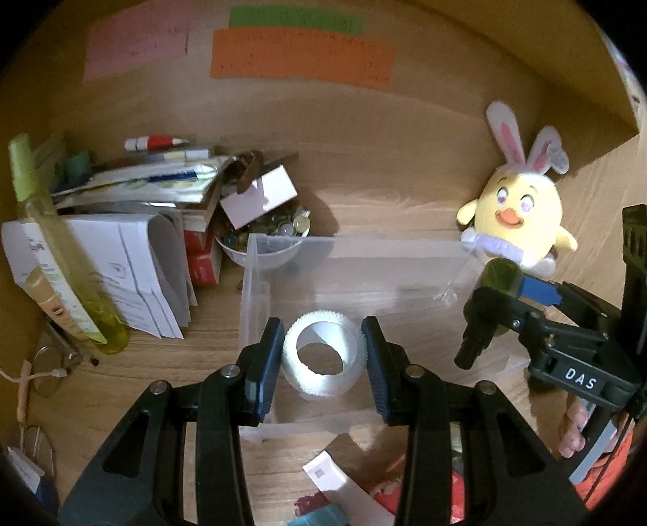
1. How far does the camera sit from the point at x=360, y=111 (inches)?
10.3 inches
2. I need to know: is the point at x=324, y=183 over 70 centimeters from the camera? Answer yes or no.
no
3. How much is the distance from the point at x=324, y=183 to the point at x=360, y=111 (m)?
0.107 meters
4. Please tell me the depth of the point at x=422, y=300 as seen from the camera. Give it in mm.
285 millimeters
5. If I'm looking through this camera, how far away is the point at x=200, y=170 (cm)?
17.1 centimeters
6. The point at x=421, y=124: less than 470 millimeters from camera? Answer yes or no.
yes
